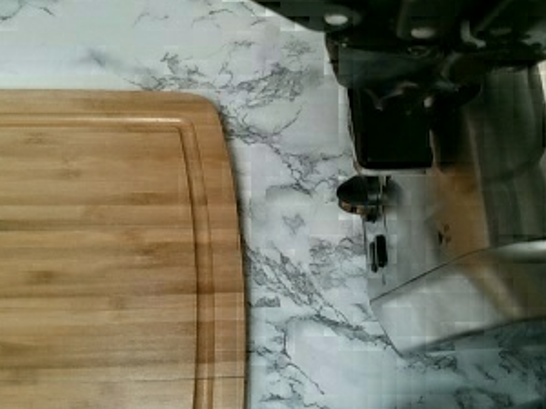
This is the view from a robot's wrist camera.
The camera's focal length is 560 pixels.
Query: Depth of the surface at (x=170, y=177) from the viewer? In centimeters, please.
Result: In camera coordinates, the surface at (x=170, y=177) has a depth of 32.8 centimeters.
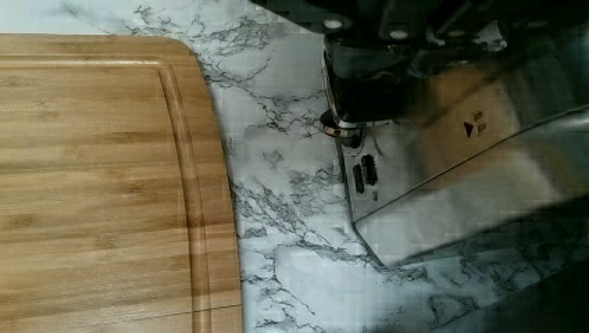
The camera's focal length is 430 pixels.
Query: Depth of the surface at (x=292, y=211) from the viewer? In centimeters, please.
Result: In camera coordinates, the surface at (x=292, y=211) has a depth of 27.2 centimeters.
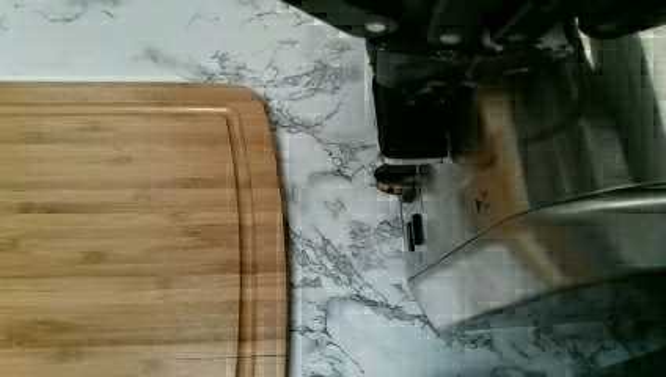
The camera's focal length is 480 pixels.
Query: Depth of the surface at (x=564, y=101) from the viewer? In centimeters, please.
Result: In camera coordinates, the surface at (x=564, y=101) has a depth of 14.4 centimeters.
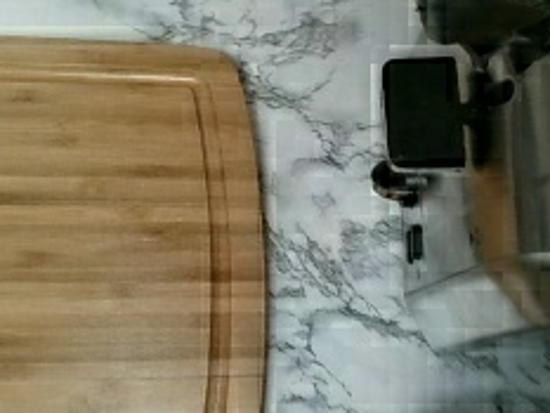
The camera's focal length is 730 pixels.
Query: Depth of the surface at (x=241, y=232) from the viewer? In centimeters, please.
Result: In camera coordinates, the surface at (x=241, y=232) has a depth of 36.8 centimeters.
